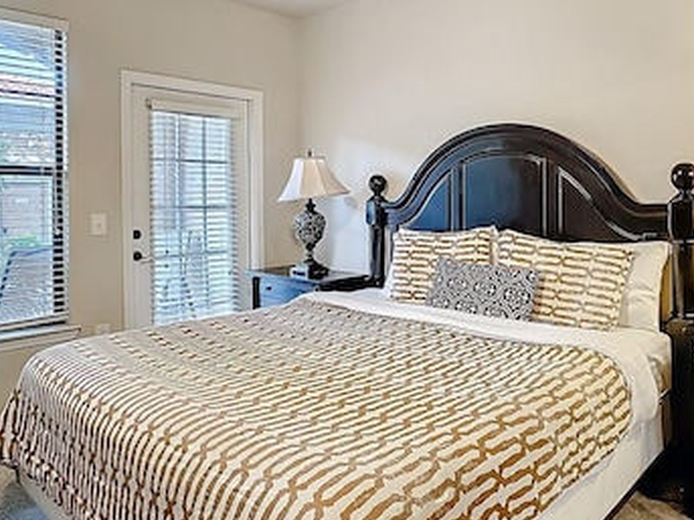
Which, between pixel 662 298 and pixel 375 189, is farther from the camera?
pixel 375 189

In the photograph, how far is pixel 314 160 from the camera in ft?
13.4

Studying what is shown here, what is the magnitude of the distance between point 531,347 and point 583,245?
2.44 ft

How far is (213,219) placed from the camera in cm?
443

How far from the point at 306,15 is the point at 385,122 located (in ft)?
4.19

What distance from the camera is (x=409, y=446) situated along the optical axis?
1.41 metres

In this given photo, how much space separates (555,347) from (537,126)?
145cm

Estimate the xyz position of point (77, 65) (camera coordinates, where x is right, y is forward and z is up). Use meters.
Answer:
(-1.61, 3.65, 1.21)

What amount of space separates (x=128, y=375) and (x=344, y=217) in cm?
256

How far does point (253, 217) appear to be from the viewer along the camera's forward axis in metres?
4.60

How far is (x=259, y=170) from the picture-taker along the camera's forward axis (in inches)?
180

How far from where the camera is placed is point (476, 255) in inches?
118

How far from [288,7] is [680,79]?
2951mm

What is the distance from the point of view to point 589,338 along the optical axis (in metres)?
2.24

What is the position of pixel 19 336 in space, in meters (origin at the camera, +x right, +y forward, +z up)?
(-1.81, 3.62, -0.40)

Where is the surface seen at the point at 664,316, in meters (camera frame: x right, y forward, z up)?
(1.54, 2.65, -0.27)

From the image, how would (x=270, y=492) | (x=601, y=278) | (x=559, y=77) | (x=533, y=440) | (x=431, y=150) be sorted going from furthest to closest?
(x=431, y=150) > (x=559, y=77) > (x=601, y=278) > (x=533, y=440) > (x=270, y=492)

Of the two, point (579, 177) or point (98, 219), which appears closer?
point (579, 177)

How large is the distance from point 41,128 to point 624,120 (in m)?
3.32

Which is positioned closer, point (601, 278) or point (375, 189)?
point (601, 278)

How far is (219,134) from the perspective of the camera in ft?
14.4

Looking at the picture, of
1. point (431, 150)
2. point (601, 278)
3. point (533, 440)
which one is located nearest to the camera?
point (533, 440)

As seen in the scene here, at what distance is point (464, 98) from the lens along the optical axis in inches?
138
